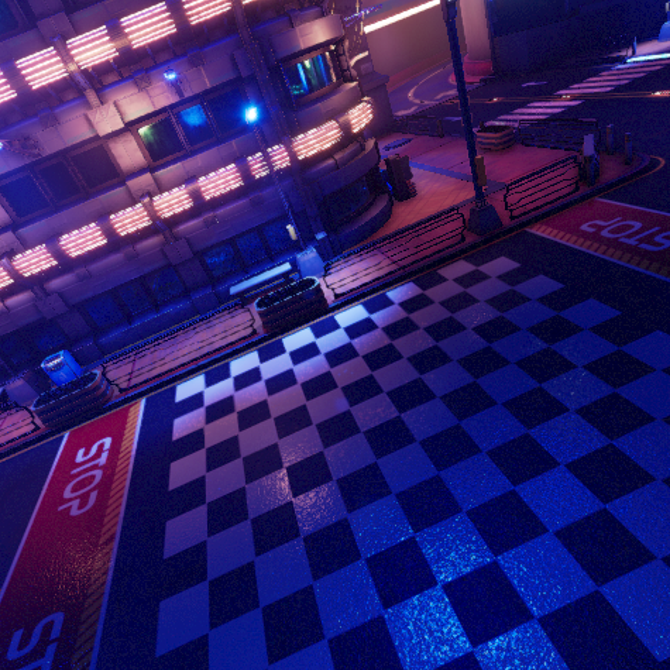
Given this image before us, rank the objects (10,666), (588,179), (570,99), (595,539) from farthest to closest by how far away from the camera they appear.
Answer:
(570,99) > (588,179) > (10,666) > (595,539)

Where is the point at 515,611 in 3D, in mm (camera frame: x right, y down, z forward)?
(2392, 3685, 6030)

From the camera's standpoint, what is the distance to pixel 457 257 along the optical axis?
597 inches

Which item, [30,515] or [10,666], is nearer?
[10,666]

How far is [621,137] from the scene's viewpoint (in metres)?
19.3

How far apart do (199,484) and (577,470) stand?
7.57 m

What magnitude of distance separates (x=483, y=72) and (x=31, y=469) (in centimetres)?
5027

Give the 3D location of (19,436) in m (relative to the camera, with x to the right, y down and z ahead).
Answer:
(-10.24, 3.29, 14.25)

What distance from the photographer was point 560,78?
33216 millimetres

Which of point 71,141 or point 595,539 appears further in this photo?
point 71,141

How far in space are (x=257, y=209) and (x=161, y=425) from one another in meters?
8.65

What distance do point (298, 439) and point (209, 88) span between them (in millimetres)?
11916

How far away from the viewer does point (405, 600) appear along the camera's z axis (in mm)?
6586

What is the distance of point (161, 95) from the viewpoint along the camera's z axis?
1455 cm

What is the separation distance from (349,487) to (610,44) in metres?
42.9

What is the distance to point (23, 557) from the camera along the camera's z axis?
9.91 m

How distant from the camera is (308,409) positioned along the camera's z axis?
36.1 feet

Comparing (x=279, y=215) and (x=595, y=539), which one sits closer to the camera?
(x=595, y=539)

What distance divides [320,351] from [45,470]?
8.54 meters

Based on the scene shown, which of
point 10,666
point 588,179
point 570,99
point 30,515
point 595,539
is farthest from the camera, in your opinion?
point 570,99

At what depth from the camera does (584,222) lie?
14.3 metres

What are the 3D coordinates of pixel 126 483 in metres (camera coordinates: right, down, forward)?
(-5.17, 3.66, 10.94)

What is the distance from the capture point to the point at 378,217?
19.1m
